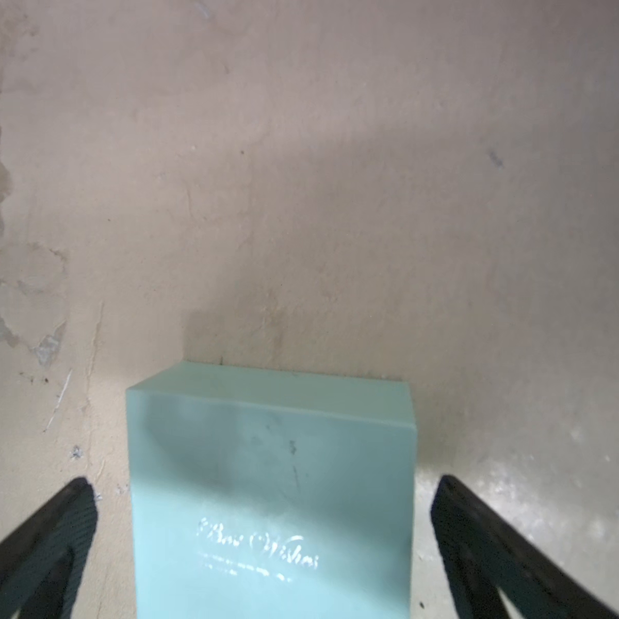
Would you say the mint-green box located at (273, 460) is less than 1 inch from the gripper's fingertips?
Yes.
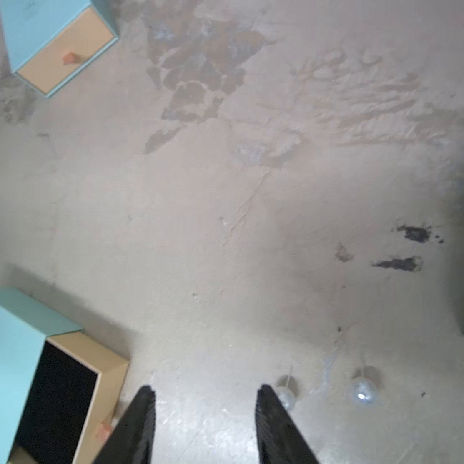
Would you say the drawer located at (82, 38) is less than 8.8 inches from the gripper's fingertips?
No.
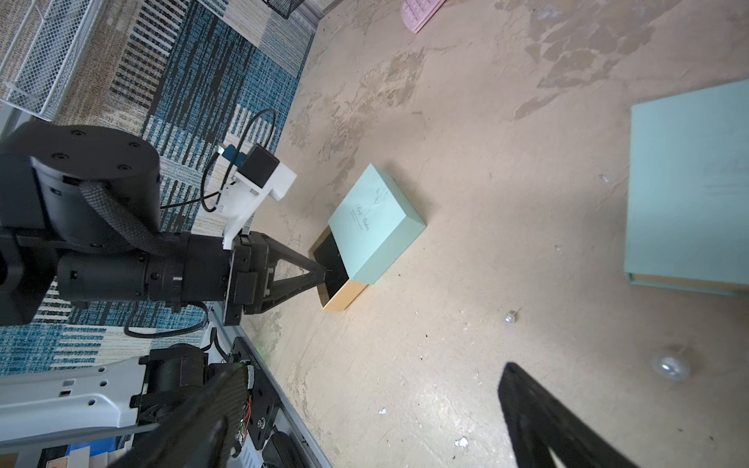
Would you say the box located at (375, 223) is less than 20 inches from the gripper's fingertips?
Yes.
